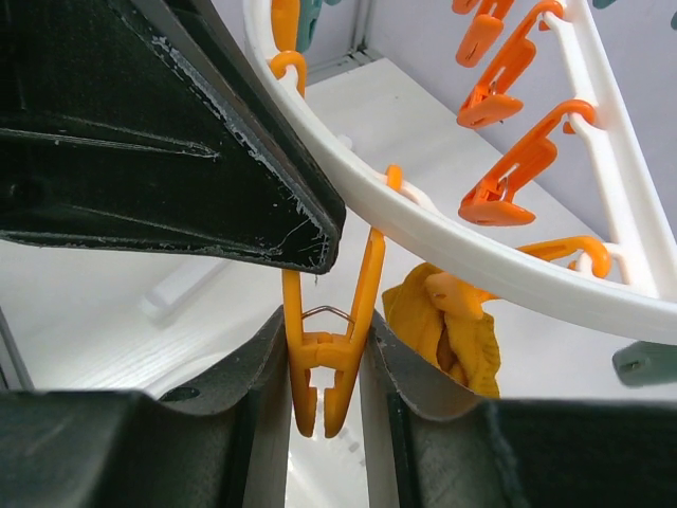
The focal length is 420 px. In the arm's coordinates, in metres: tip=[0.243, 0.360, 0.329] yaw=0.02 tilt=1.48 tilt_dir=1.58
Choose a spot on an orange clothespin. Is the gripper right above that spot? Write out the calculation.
Orange clothespin: at (328, 360)
Where the gripper would land: (328, 313)
Gap right in the picture ≈ -0.004 m
Gap up in the picture ≈ -0.027 m
Picture right, in the arm's axes = (cos(yaw), sin(yaw)) = (cos(0.02), sin(0.02)) = (1.000, 0.020)
Picture up, in the arm's axes = (-sin(yaw), cos(yaw)) = (-0.020, 1.000)
Move = gap right × picture right + gap up × picture up = -0.004 × (1.000, 0.020) + (-0.027) × (-0.020, 1.000) = (-0.003, -0.027) m
New position = tip + move = (0.243, 0.360) + (-0.003, -0.027) = (0.240, 0.333) m
Length of the move = √((-0.003)² + (-0.027)²) = 0.027 m
Lined up (within 0.02 m)? 0.027 ≥ 0.02, so no
